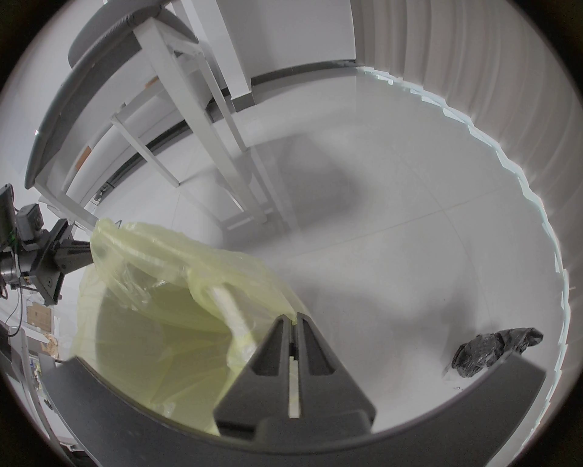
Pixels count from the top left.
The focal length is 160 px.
Depth reading at the spot at pixel x=209, y=221 in m? Round it.
0.43 m
Which object lies further away from the lens, the spot at pixel x=278, y=209 or the spot at pixel x=314, y=235?
The spot at pixel x=278, y=209
Can you tell me which is farther away, the spot at pixel x=214, y=196 or the spot at pixel x=350, y=190?
The spot at pixel x=214, y=196
distance camera the spot at pixel x=160, y=170
I need it in m. Round it.
0.49 m
depth from camera for the spot at pixel x=383, y=118
I need it in m. Round it.
0.52 m
Now find how far the spot at pixel x=160, y=170 is from the spot at pixel x=314, y=235. I need it in m. Round it.
0.64 m
